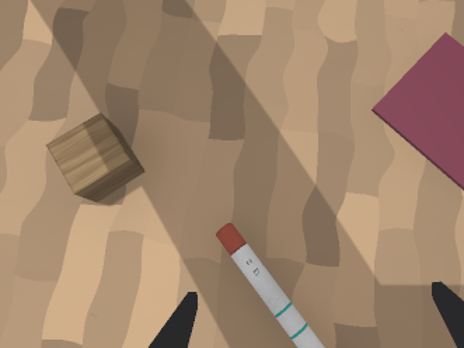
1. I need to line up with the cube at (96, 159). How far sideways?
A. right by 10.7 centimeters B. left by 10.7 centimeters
B.
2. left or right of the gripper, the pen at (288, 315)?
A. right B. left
B.
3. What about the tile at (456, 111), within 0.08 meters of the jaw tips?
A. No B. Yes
A.
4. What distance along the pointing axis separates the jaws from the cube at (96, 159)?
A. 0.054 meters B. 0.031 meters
A.
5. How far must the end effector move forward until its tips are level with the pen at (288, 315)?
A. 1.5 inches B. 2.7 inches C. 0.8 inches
A.
